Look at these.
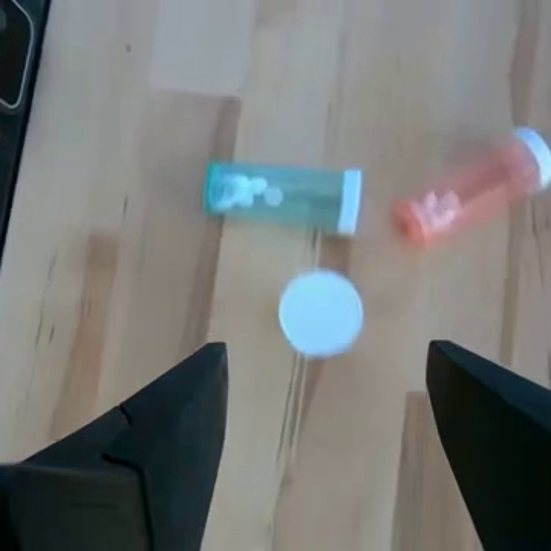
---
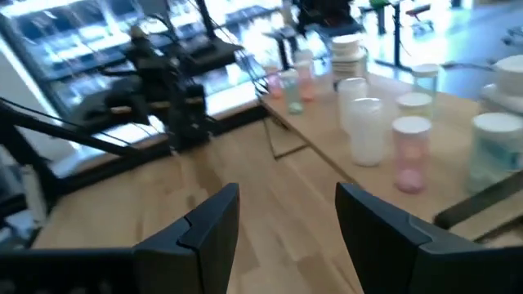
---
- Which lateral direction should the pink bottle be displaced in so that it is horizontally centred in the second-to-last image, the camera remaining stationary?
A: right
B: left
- B
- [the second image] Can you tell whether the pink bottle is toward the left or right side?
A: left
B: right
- B
